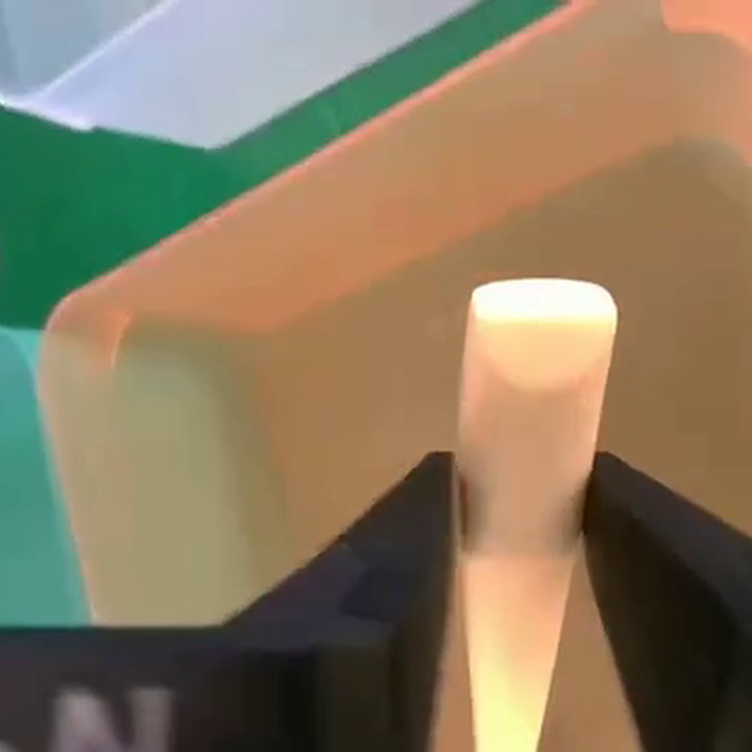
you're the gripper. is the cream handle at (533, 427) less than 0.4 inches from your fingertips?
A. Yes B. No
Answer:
B
